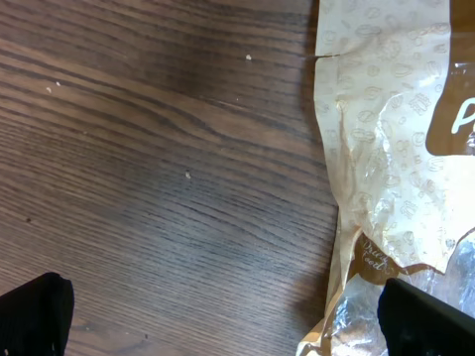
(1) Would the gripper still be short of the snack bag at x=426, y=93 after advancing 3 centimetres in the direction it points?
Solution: yep
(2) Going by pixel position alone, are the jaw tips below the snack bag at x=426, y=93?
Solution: yep
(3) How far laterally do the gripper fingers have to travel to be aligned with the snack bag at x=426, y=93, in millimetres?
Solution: 72 millimetres to the right
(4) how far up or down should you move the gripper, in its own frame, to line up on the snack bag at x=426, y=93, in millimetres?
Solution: 50 millimetres up
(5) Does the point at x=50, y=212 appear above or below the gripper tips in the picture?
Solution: above
